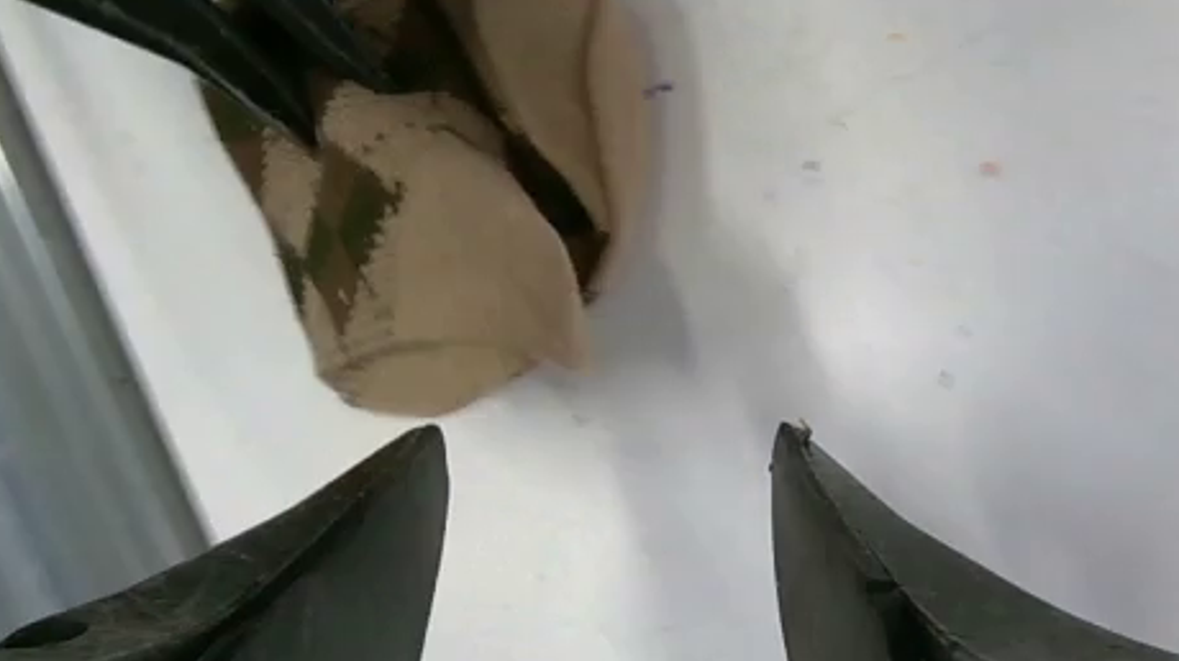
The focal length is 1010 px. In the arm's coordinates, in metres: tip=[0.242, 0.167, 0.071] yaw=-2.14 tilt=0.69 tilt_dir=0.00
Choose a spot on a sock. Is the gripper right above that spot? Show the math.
Sock: pixel (439, 206)
Going straight down, the gripper lands at: (742, 335)
Gap right in the image ≈ -0.031 m
Gap up in the image ≈ 0.034 m
Image right, in the arm's axes = (cos(yaw), sin(yaw)) = (cos(-2.14), sin(-2.14)) = (-0.539, -0.842)
Image up, in the arm's axes = (-sin(yaw), cos(yaw)) = (0.842, -0.539)
Move = gap right · image right + gap up · image up = -0.031 · (-0.539, -0.842) + 0.034 · (0.842, -0.539) = (0.045, 0.008) m
New position = tip + move = (0.242, 0.167) + (0.045, 0.008) = (0.287, 0.175) m
Distance to move = √(0.045² + 0.008²) = 0.046 m
Lined up (within 0.02 m)? 0.046 ≥ 0.02, so no
